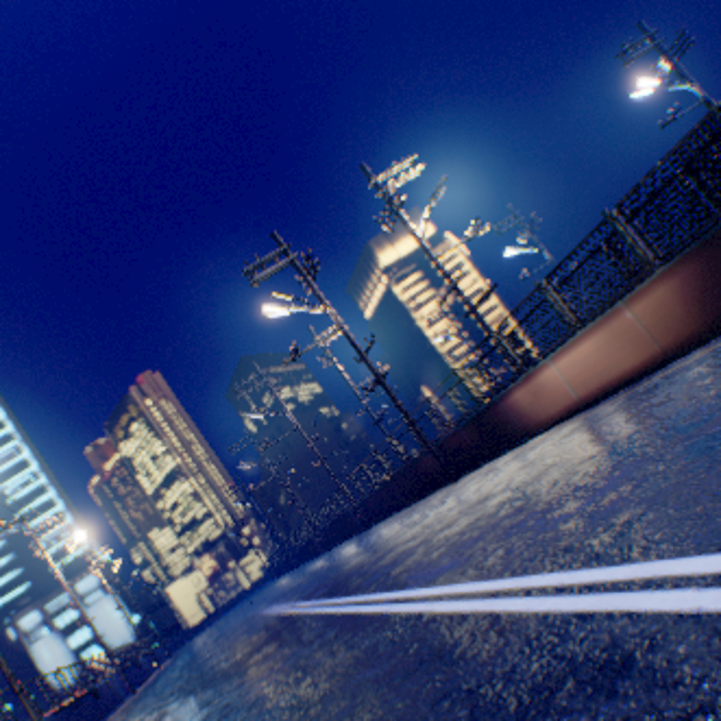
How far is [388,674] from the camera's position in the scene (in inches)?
171

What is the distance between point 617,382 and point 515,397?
3.48m

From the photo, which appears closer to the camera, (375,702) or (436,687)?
(436,687)

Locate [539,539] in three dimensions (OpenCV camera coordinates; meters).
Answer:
(1.36, 1.41, 5.41)

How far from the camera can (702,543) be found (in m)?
3.12

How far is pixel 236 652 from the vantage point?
1430 cm

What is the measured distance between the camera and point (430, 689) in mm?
3505

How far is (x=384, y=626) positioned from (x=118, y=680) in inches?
1225

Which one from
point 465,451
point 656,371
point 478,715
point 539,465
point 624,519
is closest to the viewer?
point 478,715

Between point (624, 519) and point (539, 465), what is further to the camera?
point (539, 465)

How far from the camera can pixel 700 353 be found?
419 inches

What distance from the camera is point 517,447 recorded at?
58.1ft

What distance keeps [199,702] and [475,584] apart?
6.58 meters

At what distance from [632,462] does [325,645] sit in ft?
11.9

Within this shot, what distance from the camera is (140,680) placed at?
37.2 meters

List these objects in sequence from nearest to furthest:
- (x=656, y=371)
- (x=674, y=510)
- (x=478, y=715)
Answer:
(x=478, y=715) < (x=674, y=510) < (x=656, y=371)

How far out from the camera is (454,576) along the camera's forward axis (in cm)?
622

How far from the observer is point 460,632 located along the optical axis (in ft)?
13.8

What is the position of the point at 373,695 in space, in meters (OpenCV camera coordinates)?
(0.08, 2.07, 4.06)

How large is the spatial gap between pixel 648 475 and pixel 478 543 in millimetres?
2437

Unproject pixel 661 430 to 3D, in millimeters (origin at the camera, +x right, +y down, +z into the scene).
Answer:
(2694, 689, 6591)

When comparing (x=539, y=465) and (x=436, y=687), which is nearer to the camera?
(x=436, y=687)

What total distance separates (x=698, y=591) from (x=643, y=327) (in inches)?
420
